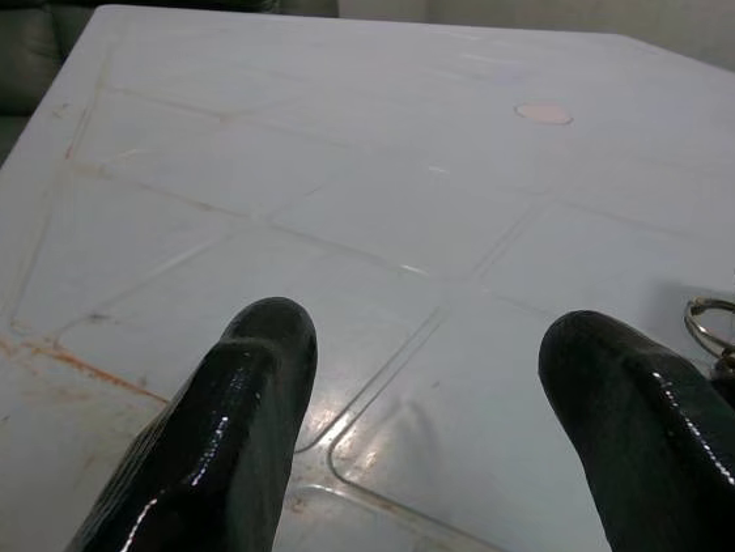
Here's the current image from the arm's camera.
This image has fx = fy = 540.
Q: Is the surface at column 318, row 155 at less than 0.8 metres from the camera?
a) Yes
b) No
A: a
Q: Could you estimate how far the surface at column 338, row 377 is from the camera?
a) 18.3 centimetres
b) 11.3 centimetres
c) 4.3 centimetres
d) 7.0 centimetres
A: a
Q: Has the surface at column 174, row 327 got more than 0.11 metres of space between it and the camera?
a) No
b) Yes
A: b
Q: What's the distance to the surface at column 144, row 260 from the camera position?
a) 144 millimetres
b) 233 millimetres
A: b
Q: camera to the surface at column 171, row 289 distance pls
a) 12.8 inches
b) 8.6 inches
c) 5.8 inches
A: b
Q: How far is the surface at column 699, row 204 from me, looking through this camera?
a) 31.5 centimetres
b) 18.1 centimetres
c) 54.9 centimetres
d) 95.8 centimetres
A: a
